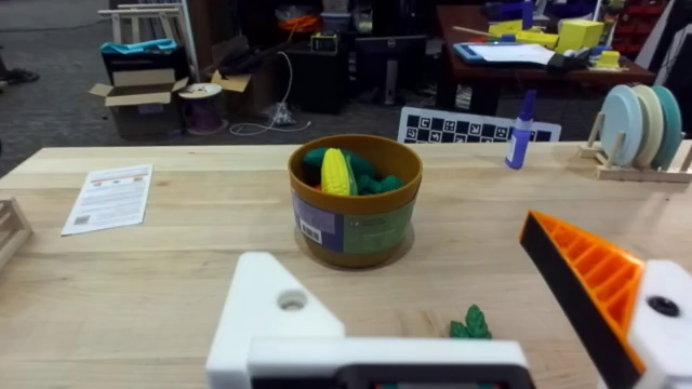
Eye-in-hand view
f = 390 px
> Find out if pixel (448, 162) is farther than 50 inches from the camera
no
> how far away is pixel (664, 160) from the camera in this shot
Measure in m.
Somewhere near 0.548 meters.
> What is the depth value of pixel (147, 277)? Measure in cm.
The depth is 41.3 centimeters.
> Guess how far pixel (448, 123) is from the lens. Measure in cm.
I'd estimate 165.4 centimeters.
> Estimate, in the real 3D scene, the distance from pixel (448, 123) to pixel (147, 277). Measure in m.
About 1.454 meters.
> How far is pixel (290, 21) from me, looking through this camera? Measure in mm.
3735 millimeters or so.
